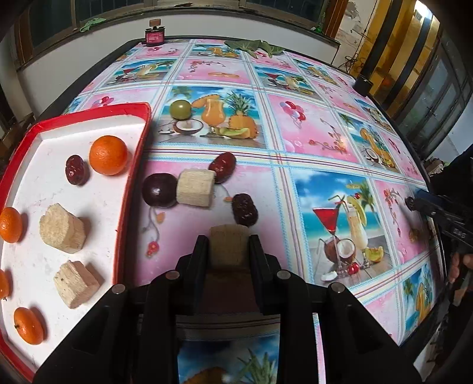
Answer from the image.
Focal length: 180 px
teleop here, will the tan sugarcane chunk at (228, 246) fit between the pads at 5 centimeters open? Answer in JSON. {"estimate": true}
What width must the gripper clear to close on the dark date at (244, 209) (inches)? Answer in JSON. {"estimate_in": 0.7}
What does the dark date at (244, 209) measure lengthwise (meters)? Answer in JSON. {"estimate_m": 0.027}
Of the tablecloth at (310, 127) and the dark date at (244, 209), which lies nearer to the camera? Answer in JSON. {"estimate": "dark date"}
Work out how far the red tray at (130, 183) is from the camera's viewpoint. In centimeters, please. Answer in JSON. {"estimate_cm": 11.6}
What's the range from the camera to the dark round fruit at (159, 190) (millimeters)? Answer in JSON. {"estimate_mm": 125}
